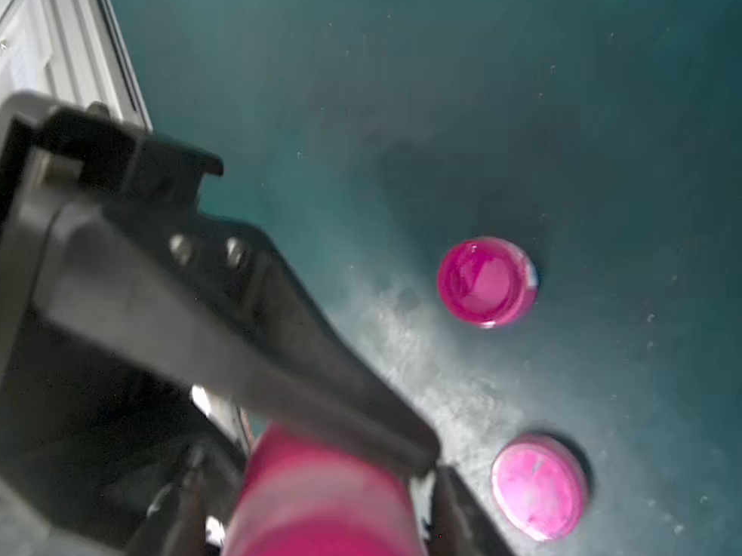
### In this wrist-cam shot, is the pink lid at (x=489, y=274) on the left or the right side of the fingers?
right

